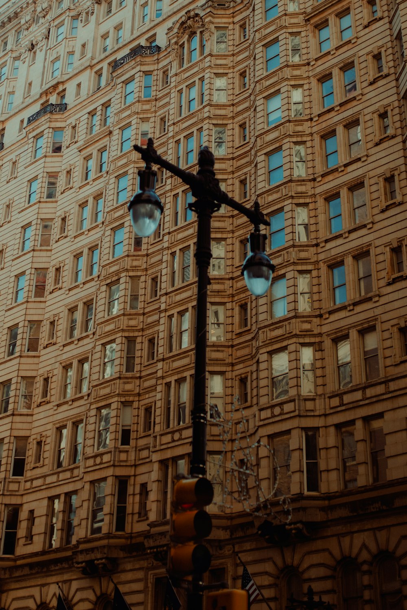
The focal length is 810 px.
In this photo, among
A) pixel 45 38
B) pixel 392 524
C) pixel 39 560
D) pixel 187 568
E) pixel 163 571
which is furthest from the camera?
pixel 45 38

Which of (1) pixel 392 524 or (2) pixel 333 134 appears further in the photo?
(2) pixel 333 134

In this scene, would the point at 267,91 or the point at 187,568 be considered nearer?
the point at 187,568

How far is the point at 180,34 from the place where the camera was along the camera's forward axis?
46438mm

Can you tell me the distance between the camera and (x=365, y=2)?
36.5 m

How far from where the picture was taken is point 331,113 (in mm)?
36188

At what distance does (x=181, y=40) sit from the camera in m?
46.4

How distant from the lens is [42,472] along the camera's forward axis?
144 ft

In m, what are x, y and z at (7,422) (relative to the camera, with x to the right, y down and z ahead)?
(-11.23, 6.75, 46.62)

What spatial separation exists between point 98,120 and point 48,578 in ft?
89.6

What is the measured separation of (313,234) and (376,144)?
4.50 metres

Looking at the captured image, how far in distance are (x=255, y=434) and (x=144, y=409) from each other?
8.18 metres

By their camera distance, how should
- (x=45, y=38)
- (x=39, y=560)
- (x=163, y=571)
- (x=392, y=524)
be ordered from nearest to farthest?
(x=392, y=524) → (x=163, y=571) → (x=39, y=560) → (x=45, y=38)

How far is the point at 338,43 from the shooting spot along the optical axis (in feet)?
122

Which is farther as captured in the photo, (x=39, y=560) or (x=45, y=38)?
(x=45, y=38)

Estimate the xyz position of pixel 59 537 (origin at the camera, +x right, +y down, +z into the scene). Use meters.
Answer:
(-7.26, 11.68, 40.94)

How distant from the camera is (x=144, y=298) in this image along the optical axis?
41.8m

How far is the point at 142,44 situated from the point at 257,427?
28181mm

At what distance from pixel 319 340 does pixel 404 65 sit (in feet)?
38.2

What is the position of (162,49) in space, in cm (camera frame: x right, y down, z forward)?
(-247, -1531, 4862)

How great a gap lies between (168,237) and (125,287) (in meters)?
3.62

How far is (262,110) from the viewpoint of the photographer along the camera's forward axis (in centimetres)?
3916

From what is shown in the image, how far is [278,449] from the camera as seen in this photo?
31.7 meters
